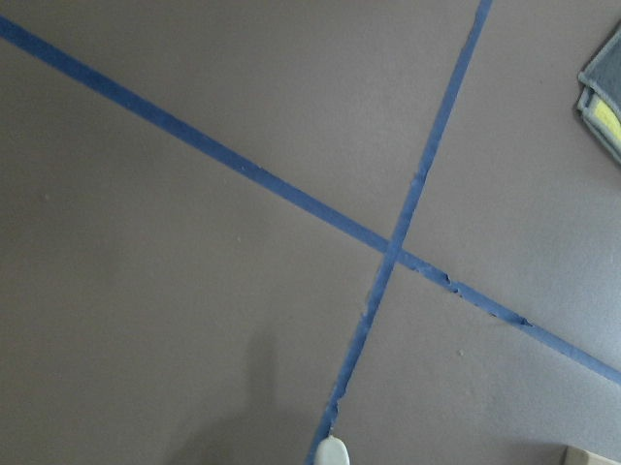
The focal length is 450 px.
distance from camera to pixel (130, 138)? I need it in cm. 25.0 cm
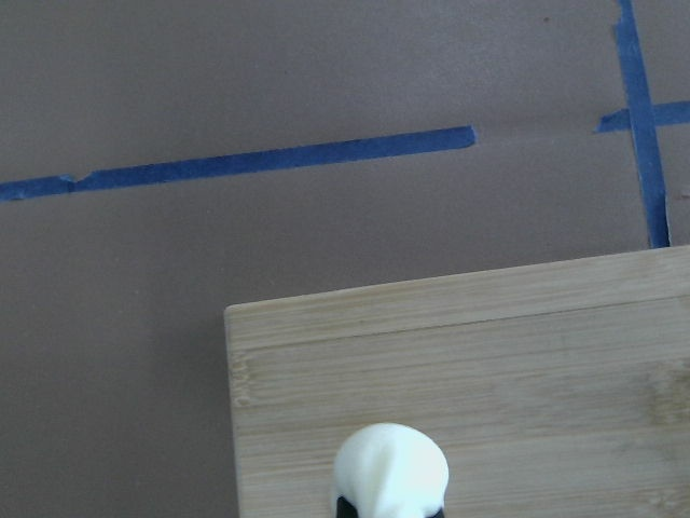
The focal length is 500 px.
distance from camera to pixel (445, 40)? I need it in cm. 23.7 cm
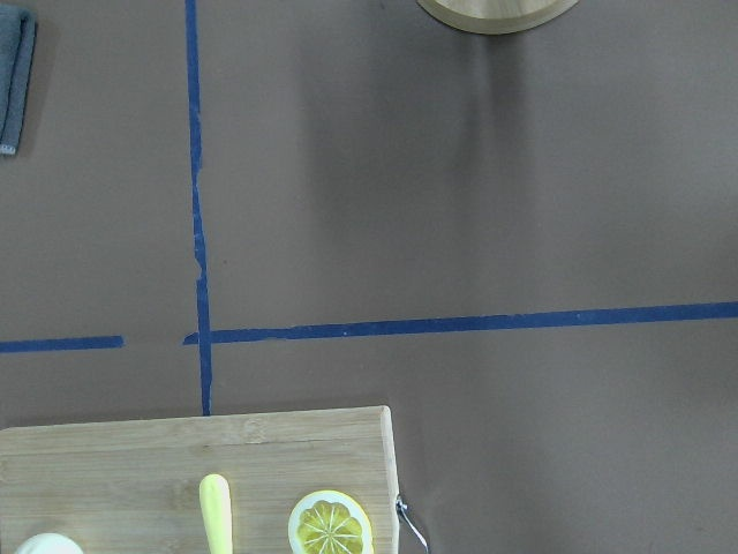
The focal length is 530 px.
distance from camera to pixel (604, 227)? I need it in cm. 35.6 cm
